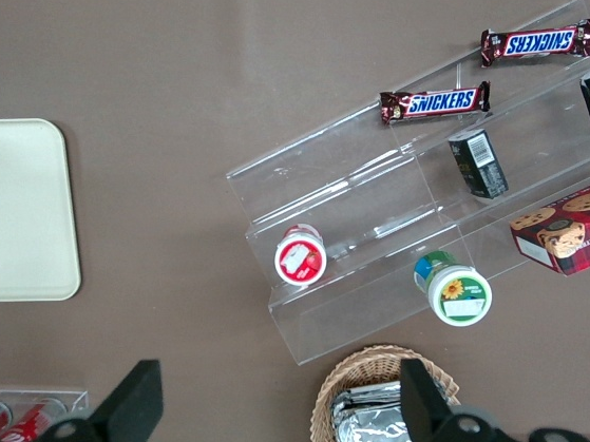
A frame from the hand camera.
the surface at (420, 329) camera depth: 603 millimetres
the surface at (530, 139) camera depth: 549 millimetres
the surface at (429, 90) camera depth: 543 millimetres
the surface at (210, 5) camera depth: 545 millimetres
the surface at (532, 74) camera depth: 534 millimetres
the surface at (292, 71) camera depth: 552 millimetres
